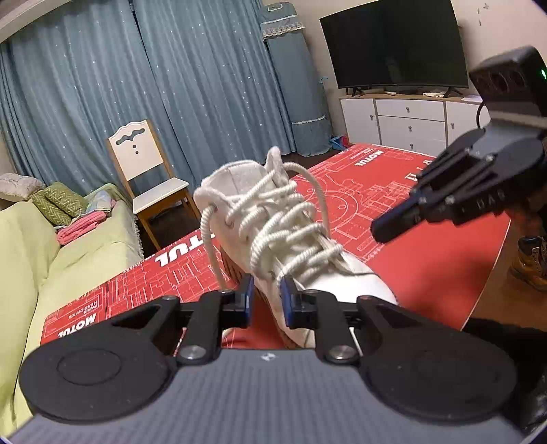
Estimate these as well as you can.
Camera-to-point at (159, 165) range in m? Tell me briefly. It's 2.20 meters away.
Camera-to-point at (301, 162) range in m? Tell me briefly. It's 2.48 meters away.
Camera-to-point at (281, 105) range in m? Tell me briefly. It's 2.54 meters away.
Camera-to-point at (61, 211) range in m? Tell me briefly. It's 1.37 meters away.
Camera-to-point at (328, 111) range in m? Tell me briefly. It's 2.48 meters away.
